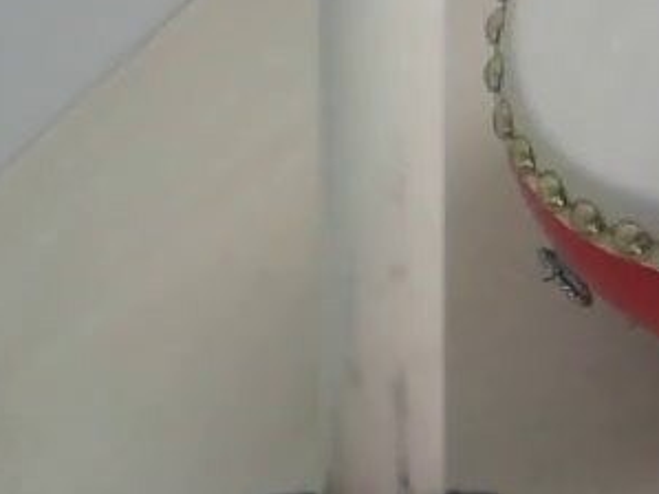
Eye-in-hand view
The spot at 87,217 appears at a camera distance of 0.487 meters.
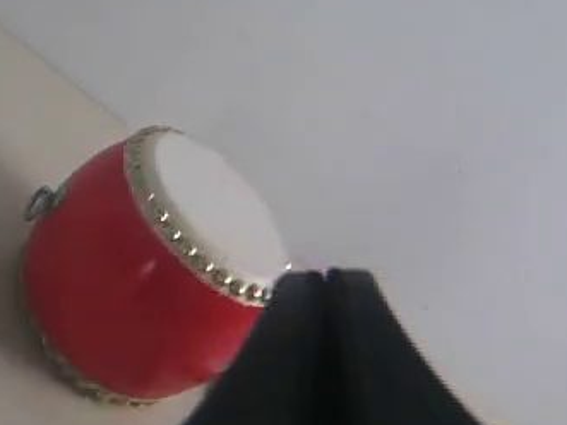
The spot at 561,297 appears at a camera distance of 0.840 meters.
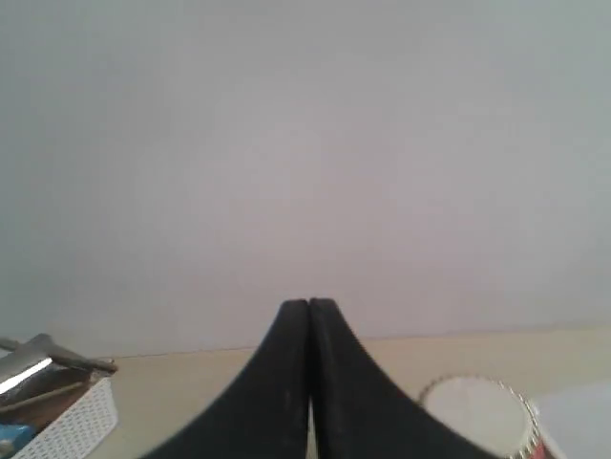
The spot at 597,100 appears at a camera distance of 0.574 meters.
